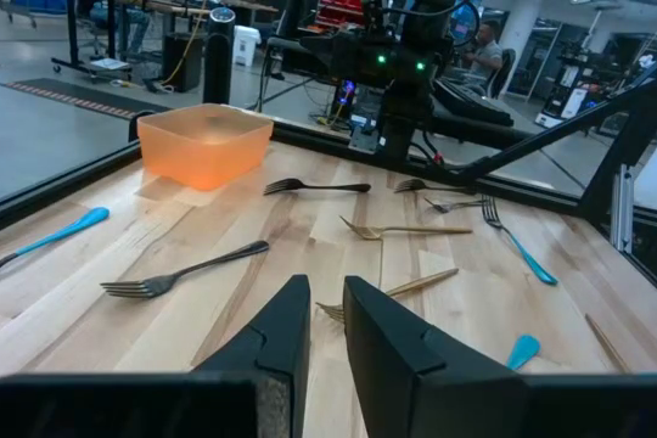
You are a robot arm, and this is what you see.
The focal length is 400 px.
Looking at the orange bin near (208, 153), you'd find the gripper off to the right in this shot.
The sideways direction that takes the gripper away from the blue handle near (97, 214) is right.
